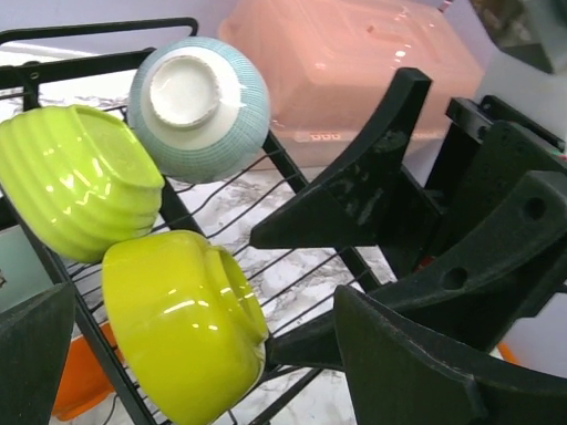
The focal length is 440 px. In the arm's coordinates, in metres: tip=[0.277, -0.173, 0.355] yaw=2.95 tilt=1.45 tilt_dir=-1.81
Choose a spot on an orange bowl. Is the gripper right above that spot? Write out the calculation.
Orange bowl: pixel (84, 386)
Spot straight below the gripper: (152, 346)
Gap right in the picture ~ -0.004 m
Gap up in the picture ~ 0.022 m (measured in the arm's xy plane; from this camera angle, the point appears below the landing spot)
Picture right, in the arm's axes = (cos(yaw), sin(yaw)) = (cos(2.95), sin(2.95)) = (-0.982, 0.190)
Picture up, in the arm's axes = (-sin(yaw), cos(yaw)) = (-0.190, -0.982)
Move = gap right * picture right + gap up * picture up = -0.004 * (-0.982, 0.190) + 0.022 * (-0.190, -0.982) = (0.000, -0.022) m
Target = tip + move = (0.277, -0.173) + (0.000, -0.022) = (0.277, -0.195) m
Length of the move = sqrt(0.000**2 + (-0.022)**2) = 0.022 m
Lined up (within 0.02 m)? 0.022 >= 0.02, so no
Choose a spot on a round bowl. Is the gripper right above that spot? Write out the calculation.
Round bowl: pixel (198, 96)
Spot straight below the gripper: (152, 346)
Gap right in the picture ~ 0.014 m
Gap up in the picture ~ 0.169 m
Picture right, in the arm's axes = (cos(yaw), sin(yaw)) = (cos(2.95), sin(2.95)) = (-0.982, 0.190)
Picture up, in the arm's axes = (-sin(yaw), cos(yaw)) = (-0.190, -0.982)
Move = gap right * picture right + gap up * picture up = 0.014 * (-0.982, 0.190) + 0.169 * (-0.190, -0.982) = (-0.046, -0.163) m
Target = tip + move = (0.277, -0.173) + (-0.046, -0.163) = (0.231, -0.336) m
Length of the move = sqrt((-0.046)**2 + (-0.163)**2) = 0.169 m
Lined up (within 0.02 m)? 0.169 >= 0.02, so no
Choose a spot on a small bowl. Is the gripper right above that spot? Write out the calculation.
Small bowl: pixel (75, 173)
Spot straight below the gripper: (152, 346)
Gap right in the picture ~ -0.049 m
Gap up in the picture ~ 0.085 m
Picture right, in the arm's axes = (cos(yaw), sin(yaw)) = (cos(2.95), sin(2.95)) = (-0.982, 0.190)
Picture up, in the arm's axes = (-sin(yaw), cos(yaw)) = (-0.190, -0.982)
Move = gap right * picture right + gap up * picture up = -0.049 * (-0.982, 0.190) + 0.085 * (-0.190, -0.982) = (0.032, -0.093) m
Target = tip + move = (0.277, -0.173) + (0.032, -0.093) = (0.309, -0.266) m
Length of the move = sqrt(0.032**2 + (-0.093)**2) = 0.098 m
Lined up (within 0.02 m)? 0.098 >= 0.02, so no
